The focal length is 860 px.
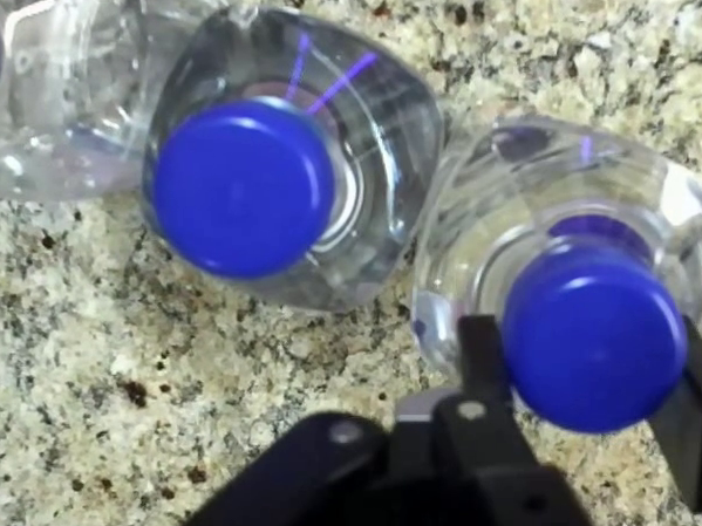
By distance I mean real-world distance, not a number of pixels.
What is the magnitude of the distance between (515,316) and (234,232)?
0.161 ft

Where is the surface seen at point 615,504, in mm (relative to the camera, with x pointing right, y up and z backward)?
(108, -99, -340)

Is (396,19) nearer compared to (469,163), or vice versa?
(469,163)

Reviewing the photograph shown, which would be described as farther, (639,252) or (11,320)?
(11,320)

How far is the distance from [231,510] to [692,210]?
0.115m

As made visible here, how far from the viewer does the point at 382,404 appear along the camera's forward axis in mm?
341

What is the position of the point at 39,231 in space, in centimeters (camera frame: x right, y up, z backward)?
(-11.8, 1.2, -34.2)

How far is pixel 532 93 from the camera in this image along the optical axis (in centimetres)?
31.2

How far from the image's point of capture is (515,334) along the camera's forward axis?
0.459 feet

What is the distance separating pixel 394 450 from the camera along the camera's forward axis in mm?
124

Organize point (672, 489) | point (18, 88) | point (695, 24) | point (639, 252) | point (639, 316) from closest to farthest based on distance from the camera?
point (639, 316) → point (639, 252) → point (18, 88) → point (695, 24) → point (672, 489)

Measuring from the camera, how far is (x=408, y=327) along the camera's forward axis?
0.334 metres

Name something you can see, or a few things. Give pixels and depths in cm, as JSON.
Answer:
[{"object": "outer bottle", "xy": [58, 57], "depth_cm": 18.0}]

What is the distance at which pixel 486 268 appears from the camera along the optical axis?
169mm

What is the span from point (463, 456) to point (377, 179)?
0.264 ft

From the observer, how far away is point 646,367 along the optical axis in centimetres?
13.6

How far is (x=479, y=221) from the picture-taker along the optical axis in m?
0.175
